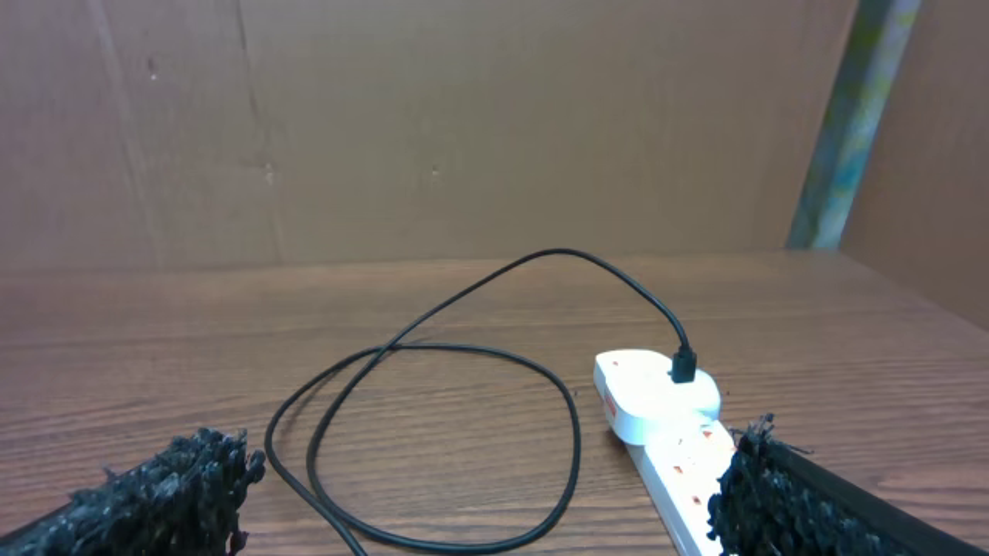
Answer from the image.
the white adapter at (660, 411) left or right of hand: right
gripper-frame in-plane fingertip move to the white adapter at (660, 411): right 0.103 m, then down 0.132 m
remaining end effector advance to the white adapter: 0.173 m
